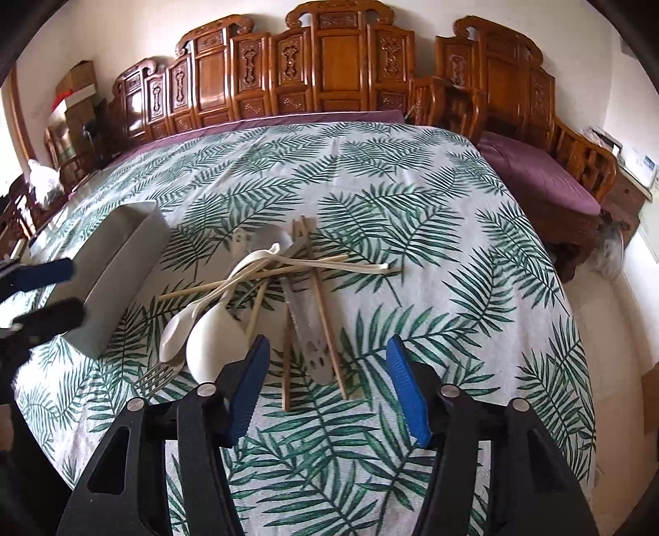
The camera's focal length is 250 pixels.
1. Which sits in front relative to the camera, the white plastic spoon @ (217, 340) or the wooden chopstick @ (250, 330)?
The white plastic spoon
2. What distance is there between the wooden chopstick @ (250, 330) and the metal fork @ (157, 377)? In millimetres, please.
About 99 mm
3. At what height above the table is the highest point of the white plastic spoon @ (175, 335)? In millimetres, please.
About 23 mm
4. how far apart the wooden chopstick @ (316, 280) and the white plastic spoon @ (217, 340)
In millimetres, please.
About 103 mm
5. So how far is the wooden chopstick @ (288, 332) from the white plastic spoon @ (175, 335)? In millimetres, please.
About 97 mm
